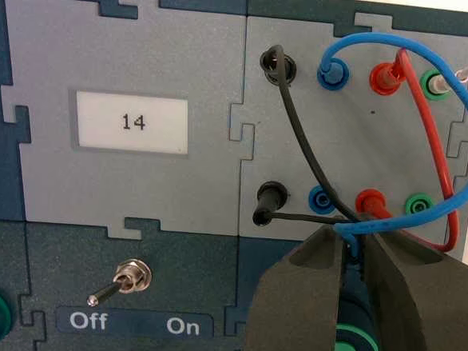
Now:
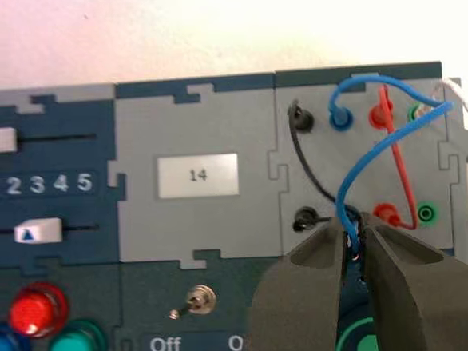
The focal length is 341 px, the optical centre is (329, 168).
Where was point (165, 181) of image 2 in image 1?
[87, 124]
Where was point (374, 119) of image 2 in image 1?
[376, 81]
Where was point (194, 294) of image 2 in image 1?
[125, 271]
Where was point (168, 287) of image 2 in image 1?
[91, 257]
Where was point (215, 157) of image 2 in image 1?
[157, 102]
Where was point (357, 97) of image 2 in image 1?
[360, 49]
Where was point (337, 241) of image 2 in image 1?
on the gripper
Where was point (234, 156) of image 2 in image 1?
[183, 103]
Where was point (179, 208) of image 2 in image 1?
[106, 162]
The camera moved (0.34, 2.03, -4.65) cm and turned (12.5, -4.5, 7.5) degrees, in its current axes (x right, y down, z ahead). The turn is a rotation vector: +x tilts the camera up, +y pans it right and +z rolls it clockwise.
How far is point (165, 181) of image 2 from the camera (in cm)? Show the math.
In image 1: (87, 124)
Lens distortion: small
Without the rotation = (87, 124) rotated by (-12.5, 4.5, -7.5) degrees = (125, 228)
Disparity in y = 228 - 181 = 47 px
Pixels from centre = 228 - 168 = 60 px
Depth = (focal length * move down - pixels from centre * move ahead) / disparity = (341 * 2.03 - 60 * (-4.65)) / 47 = (692.23 - (-279)) / 47 = 971.23 / 47 = 20.7 cm
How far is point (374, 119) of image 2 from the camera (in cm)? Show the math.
In image 1: (376, 81)
Lens distortion: small
Without the rotation = (376, 81) rotated by (-12.5, 4.5, -7.5) degrees = (395, 149)
Disparity in y = 149 - 119 = 30 px
Pixels from centre = 149 - 168 = -19 px
Depth = (focal length * move down - pixels from centre * move ahead) / disparity = (341 * 2.03 - (-19) * (-4.65)) / 30 = (692.23 - 88.35) / 30 = 603.88 / 30 = 20.1 cm
